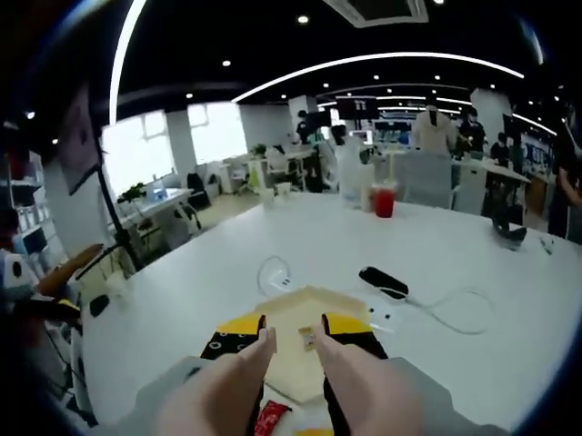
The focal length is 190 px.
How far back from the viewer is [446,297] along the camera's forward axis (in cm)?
27.8

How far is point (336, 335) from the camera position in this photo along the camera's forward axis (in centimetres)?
8.3

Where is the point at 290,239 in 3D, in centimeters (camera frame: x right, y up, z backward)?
(-1.3, -4.4, -60.0)

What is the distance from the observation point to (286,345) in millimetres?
269

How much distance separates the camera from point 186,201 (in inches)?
78.60

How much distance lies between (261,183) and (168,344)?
3.811 meters

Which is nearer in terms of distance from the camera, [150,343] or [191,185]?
[150,343]

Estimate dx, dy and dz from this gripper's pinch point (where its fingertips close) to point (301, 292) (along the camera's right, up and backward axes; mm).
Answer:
(2, -71, -221)

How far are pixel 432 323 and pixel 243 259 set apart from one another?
0.492 m

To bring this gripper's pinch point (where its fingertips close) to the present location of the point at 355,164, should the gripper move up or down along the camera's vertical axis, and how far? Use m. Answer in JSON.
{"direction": "up", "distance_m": 0.281}

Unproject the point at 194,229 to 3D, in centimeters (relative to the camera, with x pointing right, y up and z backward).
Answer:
(-127.6, -5.2, -221.3)

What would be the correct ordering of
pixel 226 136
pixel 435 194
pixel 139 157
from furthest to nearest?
pixel 226 136, pixel 139 157, pixel 435 194

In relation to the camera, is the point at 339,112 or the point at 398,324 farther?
the point at 339,112

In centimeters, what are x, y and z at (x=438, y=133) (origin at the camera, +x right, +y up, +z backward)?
(149.9, 95.2, -141.5)

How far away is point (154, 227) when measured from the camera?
3180 mm

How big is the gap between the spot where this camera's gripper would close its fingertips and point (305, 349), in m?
0.192

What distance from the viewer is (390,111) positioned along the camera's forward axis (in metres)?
4.997

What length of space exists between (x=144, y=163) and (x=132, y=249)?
4.011 metres

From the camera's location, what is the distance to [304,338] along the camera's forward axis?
27.9 cm

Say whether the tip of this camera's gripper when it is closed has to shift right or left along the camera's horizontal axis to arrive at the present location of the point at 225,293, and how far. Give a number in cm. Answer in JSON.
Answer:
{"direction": "left", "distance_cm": 17.3}

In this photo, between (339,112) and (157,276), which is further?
(339,112)

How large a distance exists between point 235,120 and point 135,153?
2988 millimetres

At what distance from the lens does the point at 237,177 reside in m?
4.330

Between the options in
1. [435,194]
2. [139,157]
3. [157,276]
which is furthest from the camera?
[139,157]

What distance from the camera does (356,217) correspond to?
671 millimetres

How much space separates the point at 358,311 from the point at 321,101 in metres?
6.765

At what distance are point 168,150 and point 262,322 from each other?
5066 mm
